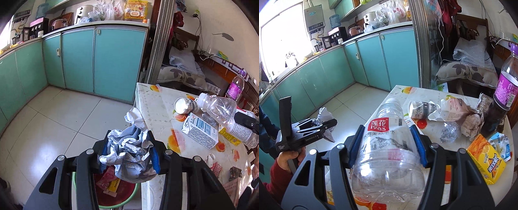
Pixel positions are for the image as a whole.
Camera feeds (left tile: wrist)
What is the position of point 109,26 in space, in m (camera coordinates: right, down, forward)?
(-0.155, -0.637, 0.561)

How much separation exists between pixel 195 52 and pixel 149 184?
135.0cm

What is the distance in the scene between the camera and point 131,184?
1.278 ft

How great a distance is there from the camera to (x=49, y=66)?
34.22 inches

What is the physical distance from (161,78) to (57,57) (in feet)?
3.608

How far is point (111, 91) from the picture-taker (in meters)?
0.952

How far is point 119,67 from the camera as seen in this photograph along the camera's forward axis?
0.779 metres

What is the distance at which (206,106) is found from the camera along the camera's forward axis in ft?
0.510

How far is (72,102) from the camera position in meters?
0.915

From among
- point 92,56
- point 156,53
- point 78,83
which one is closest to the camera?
point 156,53

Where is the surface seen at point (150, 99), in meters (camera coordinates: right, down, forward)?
(0.070, -0.032, 0.322)

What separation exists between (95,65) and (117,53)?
0.245 m

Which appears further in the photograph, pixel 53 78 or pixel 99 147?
pixel 53 78

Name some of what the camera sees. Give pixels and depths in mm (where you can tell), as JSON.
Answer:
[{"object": "desk", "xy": [155, 113], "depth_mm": 273}, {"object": "tipped paper cup", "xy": [184, 106], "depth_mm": 269}, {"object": "crumpled paper wad", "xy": [129, 155], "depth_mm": 72}, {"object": "white drink carton", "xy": [200, 134], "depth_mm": 196}, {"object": "green-rimmed bin", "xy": [124, 196]}, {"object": "red wrapper", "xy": [107, 177], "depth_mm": 396}]

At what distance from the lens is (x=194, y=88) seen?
67.8 centimetres

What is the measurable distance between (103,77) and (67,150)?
69.1 centimetres

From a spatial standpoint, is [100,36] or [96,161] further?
[100,36]

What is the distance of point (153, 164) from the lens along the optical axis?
0.245ft
